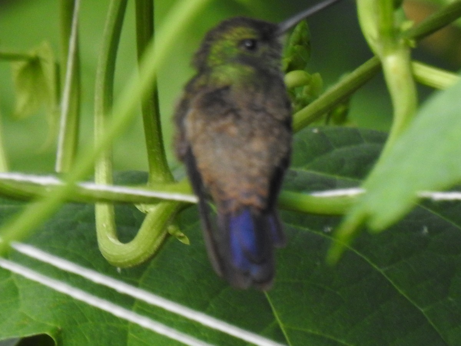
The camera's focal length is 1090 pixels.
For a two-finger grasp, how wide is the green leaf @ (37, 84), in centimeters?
1.3 centimeters.

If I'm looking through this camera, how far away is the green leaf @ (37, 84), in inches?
12.9 inches.

